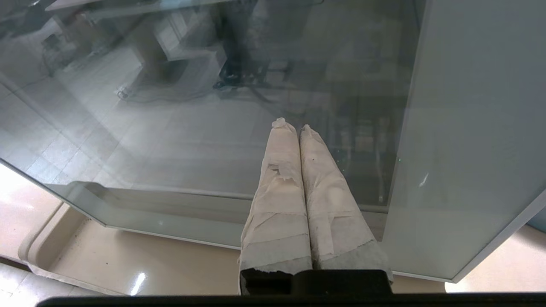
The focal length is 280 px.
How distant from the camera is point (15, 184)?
0.458 meters
